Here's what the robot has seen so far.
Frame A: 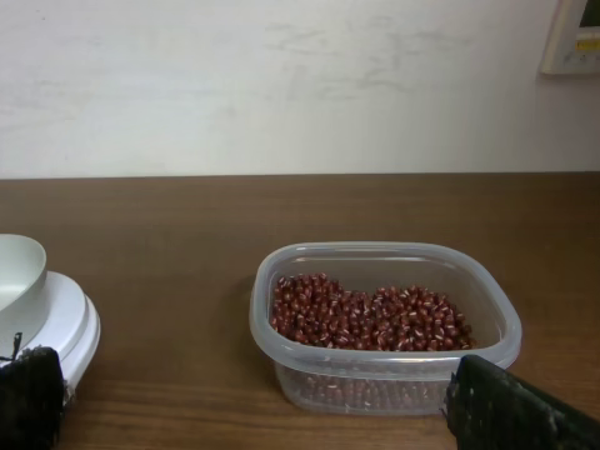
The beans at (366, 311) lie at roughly 29.2 cm from the camera.
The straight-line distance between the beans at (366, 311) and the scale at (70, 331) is 21.5 cm.
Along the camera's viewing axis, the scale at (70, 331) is 28.0 cm out.
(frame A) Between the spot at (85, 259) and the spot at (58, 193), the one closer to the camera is the spot at (85, 259).
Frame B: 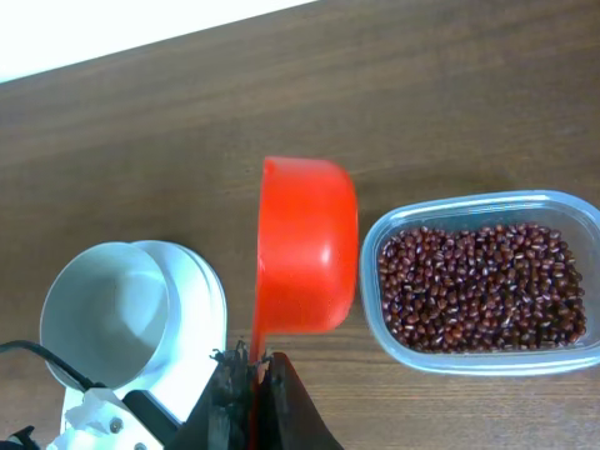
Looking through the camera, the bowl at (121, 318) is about 35.3 cm away.
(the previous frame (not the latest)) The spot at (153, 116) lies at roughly 57.3 cm from the camera.
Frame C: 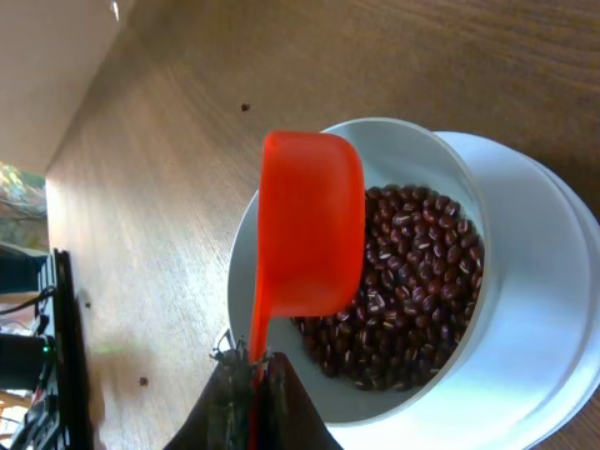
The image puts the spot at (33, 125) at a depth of 80.2 cm.
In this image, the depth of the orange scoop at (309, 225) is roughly 10.0 cm.
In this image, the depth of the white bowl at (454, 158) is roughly 13.8 cm.
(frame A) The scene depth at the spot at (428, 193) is 57.6 cm.
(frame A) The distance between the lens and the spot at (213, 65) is 54.2 cm.
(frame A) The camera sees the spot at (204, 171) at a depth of 62.2 cm.
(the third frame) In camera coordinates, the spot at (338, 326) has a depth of 18.9 cm.
